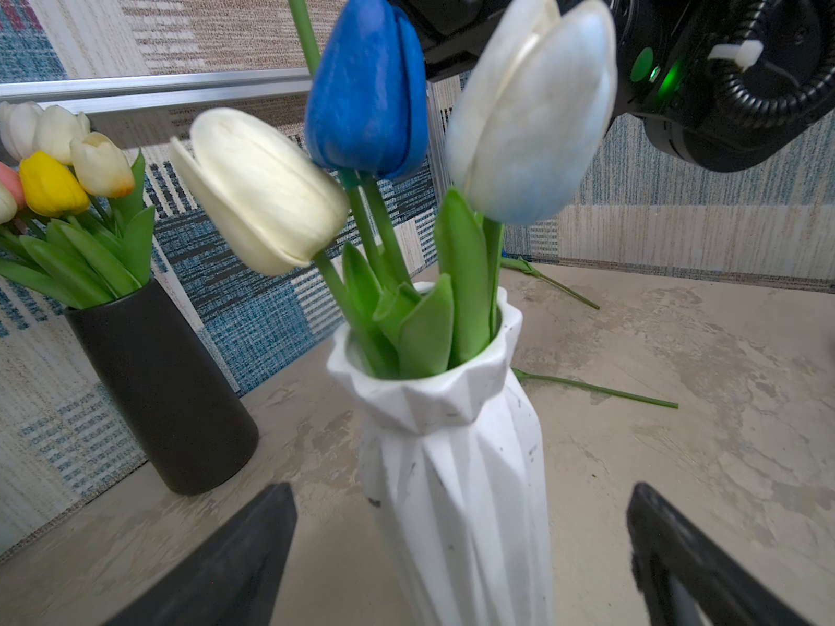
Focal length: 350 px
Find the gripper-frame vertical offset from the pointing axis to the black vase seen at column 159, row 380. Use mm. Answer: The gripper's vertical error to the black vase seen at column 159, row 380, expressed in its own frame, is 127 mm down.
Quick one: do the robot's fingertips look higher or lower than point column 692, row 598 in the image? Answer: The robot's fingertips are higher in the image.
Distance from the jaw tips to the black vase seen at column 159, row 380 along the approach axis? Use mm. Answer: 214 mm forward.
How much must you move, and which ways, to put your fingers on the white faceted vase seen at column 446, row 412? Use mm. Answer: It's 2 mm to the left, 11 mm up and 21 mm forward.
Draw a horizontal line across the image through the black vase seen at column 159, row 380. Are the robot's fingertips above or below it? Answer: The robot's fingertips appear below the black vase seen at column 159, row 380 in the image.
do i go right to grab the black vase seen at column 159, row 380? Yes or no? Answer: no
